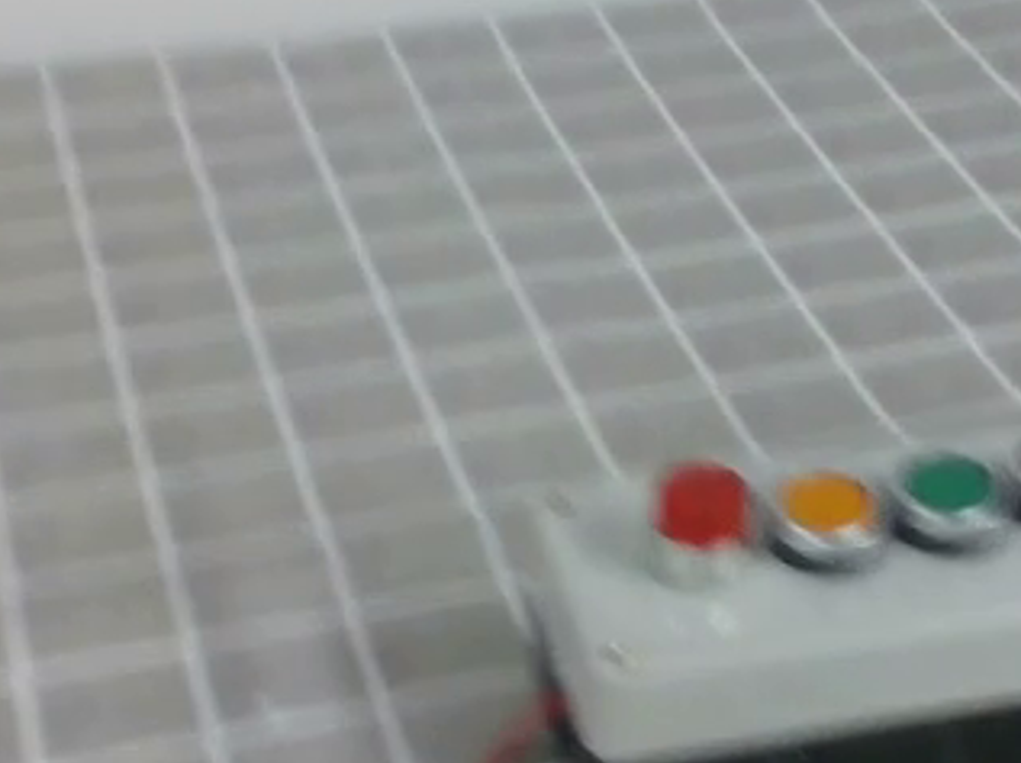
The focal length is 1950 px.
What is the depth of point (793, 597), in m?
0.48
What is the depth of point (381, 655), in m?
0.56
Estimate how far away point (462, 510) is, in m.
0.61
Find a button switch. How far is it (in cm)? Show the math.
Location: (954, 510)
Opposite edges: (896, 503), (1006, 503)
Size in pixels = 1006 - 896 = 110 px
True size: about 2.7 cm
Distance from the camera = focal length * true size / size in pixels = 1950 * 2.7 / 110 = 47.9 cm
